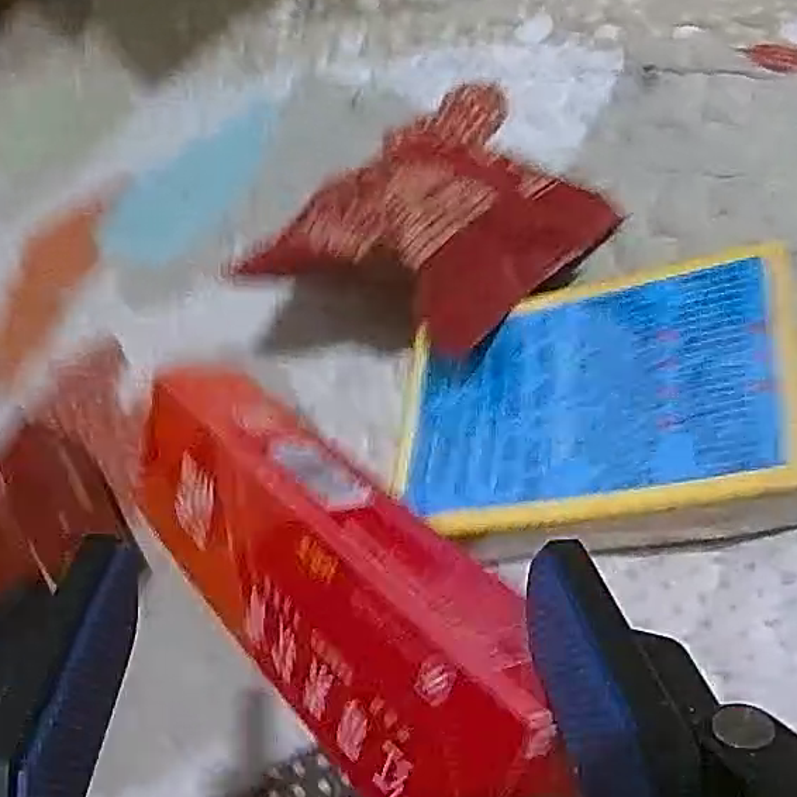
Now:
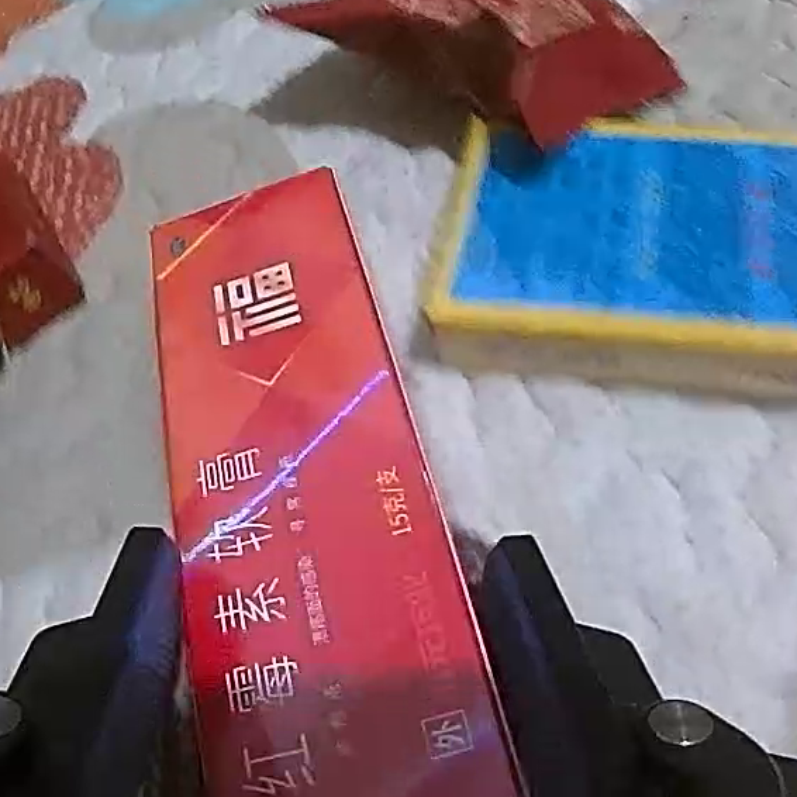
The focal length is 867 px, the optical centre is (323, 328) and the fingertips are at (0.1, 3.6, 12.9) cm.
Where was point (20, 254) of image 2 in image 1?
[59, 535]
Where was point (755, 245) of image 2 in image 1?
[665, 395]
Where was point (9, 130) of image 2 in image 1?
[68, 400]
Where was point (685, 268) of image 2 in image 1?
[600, 438]
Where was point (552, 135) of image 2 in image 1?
[473, 333]
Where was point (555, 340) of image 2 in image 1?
[496, 535]
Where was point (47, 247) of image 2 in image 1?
[100, 518]
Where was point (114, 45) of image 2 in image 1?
[143, 296]
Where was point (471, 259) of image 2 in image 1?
[416, 475]
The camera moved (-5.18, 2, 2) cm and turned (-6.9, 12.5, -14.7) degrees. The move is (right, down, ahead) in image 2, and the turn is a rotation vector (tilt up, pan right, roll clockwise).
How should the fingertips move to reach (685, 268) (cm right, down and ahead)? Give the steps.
In image 1: (600, 438)
Lens distortion: noticeable, but triangulation still works here
With the camera's turn undone = (600, 438) rotated by (6.9, -12.5, 14.7) degrees = (380, 371)
Shift in x = 380 - 685 = -305 px
Pixels from centre = 380 - 323 = 57 px
Depth = (focal length * move right - pixels from centre * move ahead) / shift = (867 * (-5.18) - 57 * 2) / (-305) = (-4491.06 - 114) / (-305) = -4605.06 / (-305) = 15.1 cm
Right of the camera ≈ 6.7 cm
Down from the camera ≈ -1.1 cm
From the fingertips = (right, down, depth) - fingertips = (6.7, -1.1, 15.1) - (0.1, 3.6, 12.9) = (6.6, -4.7, 2.2) cm
Between the fingers? no
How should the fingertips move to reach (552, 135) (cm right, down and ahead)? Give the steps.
In image 1: (473, 333)
Lens distortion: small
With the camera's turn undone = (473, 333) rotated by (6.9, -12.5, 14.7) degrees = (292, 243)
Shift in x = 292 - 552 = -260 px
Pixels from centre = 292 - 323 = -31 px
Depth = (focal length * move right - pixels from centre * move ahead) / shift = (867 * (-5.18) - (-31) * 2) / (-260) = (-4491.06 - (-62)) / (-260) = -4429.06 / (-260) = 17.0 cm
Right of the camera ≈ 4.7 cm
Down from the camera ≈ -3.9 cm
From the fingertips = (right, down, depth) - fingertips = (4.7, -3.9, 17.0) - (0.1, 3.6, 12.9) = (4.6, -7.5, 4.1) cm
Between the fingers? no
